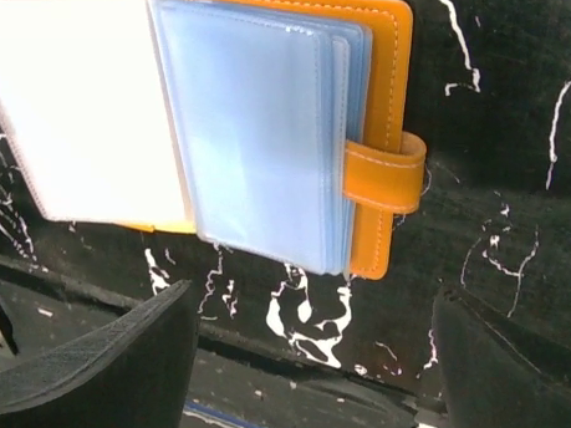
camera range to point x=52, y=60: 18.5 cm.
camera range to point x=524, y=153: 15.9 cm.
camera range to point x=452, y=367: 12.5 cm.
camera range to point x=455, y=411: 12.1 cm.
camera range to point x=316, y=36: 14.5 cm.
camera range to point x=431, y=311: 21.6 cm.
